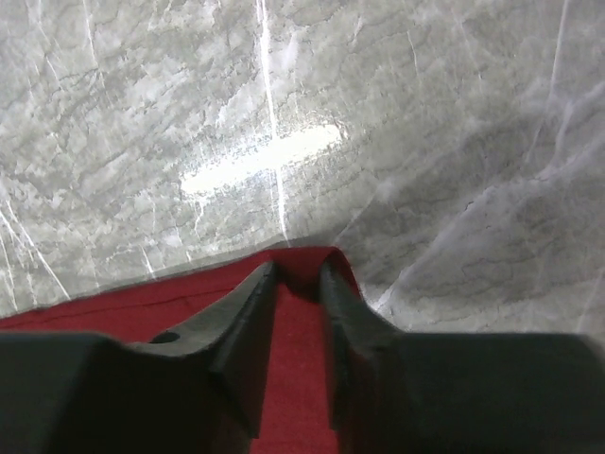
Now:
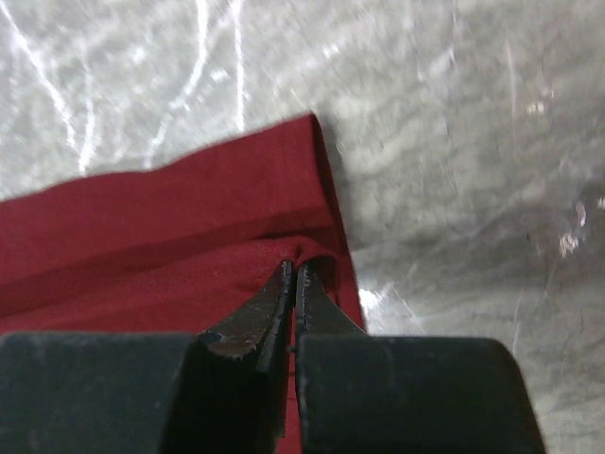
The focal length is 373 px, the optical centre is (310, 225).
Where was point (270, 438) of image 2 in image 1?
on the gripper
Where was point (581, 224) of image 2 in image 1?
out of view
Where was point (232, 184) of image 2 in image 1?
out of view
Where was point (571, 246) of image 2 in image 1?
out of view
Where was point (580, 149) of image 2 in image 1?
out of view
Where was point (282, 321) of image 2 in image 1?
on the gripper
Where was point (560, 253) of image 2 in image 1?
out of view
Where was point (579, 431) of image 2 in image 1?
out of view
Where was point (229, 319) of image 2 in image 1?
on the gripper
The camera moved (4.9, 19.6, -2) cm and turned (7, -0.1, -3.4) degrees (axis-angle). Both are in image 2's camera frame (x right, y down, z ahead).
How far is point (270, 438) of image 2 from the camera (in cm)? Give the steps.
Match in image 1: it moves with the camera, so can't triangulate
Estimated depth ≈ 7.7 cm
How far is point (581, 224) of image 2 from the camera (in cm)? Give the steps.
Match in image 1: out of view, so can't triangulate
Estimated depth ≈ 15.1 cm
